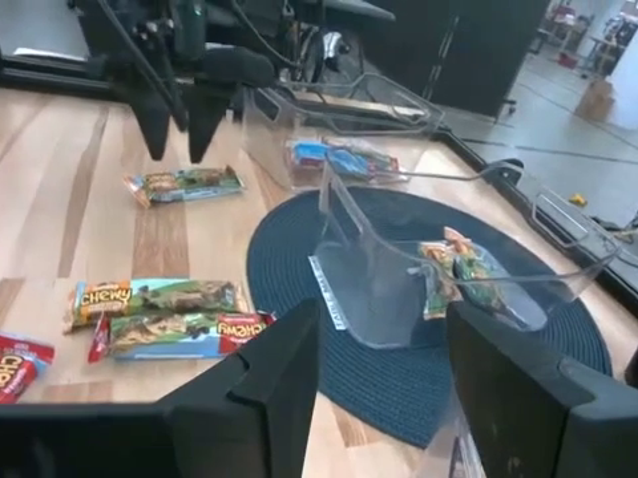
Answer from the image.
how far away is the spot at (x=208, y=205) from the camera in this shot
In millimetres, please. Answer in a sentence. The spot at (x=208, y=205) has a depth from the camera of 479 millimetres.
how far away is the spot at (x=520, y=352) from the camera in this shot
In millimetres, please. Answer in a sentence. The spot at (x=520, y=352) has a depth from the camera of 73 millimetres.
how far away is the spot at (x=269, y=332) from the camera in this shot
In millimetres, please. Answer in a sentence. The spot at (x=269, y=332) has a depth from the camera of 85 millimetres.
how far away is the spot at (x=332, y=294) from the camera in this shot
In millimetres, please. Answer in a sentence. The spot at (x=332, y=294) has a depth from the camera of 400 millimetres.
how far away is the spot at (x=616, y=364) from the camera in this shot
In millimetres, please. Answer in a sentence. The spot at (x=616, y=364) has a depth from the camera of 411 millimetres.
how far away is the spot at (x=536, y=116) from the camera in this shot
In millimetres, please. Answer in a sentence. The spot at (x=536, y=116) has a depth from the camera of 4595 millimetres.
